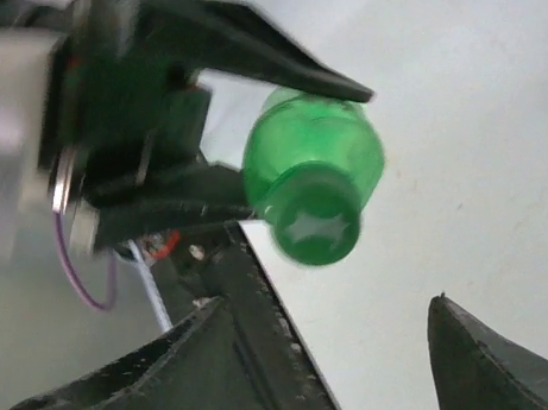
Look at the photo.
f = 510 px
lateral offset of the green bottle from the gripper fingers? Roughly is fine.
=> 5 mm to the left
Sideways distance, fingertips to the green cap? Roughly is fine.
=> 6 mm to the left
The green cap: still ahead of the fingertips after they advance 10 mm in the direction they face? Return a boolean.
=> true
